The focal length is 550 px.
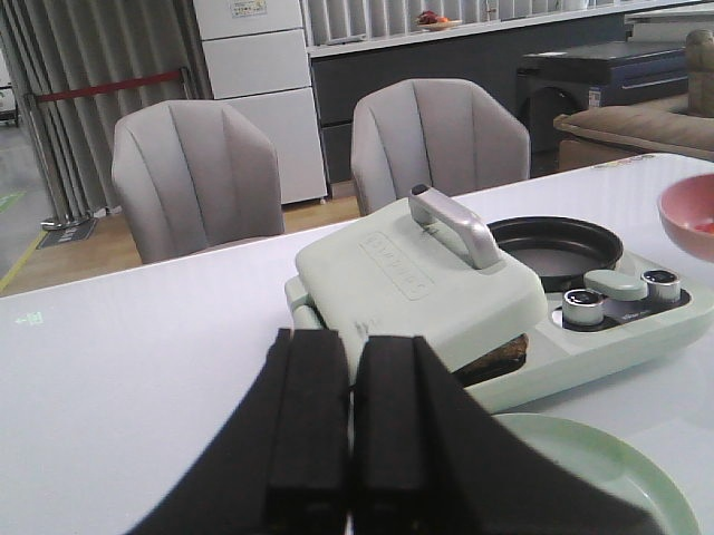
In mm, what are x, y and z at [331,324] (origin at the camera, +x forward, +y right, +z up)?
(474, -23, -71)

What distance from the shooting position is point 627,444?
39.7 cm

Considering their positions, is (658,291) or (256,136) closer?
(658,291)

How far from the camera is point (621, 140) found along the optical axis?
172.2 cm

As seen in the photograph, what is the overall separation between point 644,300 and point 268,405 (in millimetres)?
501

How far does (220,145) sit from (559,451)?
1513 millimetres

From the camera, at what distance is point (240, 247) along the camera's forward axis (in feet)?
3.03

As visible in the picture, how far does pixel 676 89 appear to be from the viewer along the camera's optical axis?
2.09 meters

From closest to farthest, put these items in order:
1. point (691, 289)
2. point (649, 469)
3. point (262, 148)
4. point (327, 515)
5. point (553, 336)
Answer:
1. point (327, 515)
2. point (649, 469)
3. point (553, 336)
4. point (691, 289)
5. point (262, 148)

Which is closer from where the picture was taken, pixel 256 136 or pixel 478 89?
pixel 478 89

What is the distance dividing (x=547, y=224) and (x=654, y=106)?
1.54 meters

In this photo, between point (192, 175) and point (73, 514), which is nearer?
point (73, 514)

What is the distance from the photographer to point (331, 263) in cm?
55.1

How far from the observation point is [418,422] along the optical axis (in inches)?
3.46

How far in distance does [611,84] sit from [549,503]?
2.26m

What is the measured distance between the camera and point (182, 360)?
2.040 ft

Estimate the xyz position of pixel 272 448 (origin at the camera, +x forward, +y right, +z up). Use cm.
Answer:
(7.6, -1.2, -2.9)

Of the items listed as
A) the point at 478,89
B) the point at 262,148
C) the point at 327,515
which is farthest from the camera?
the point at 262,148

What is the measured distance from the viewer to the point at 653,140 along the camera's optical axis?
163.2cm

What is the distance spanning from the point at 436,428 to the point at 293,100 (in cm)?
336.9

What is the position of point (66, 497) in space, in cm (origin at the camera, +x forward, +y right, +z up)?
(44.8, -23.7, -20.8)

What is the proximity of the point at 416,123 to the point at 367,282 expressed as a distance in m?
1.07

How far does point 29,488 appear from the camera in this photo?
462mm
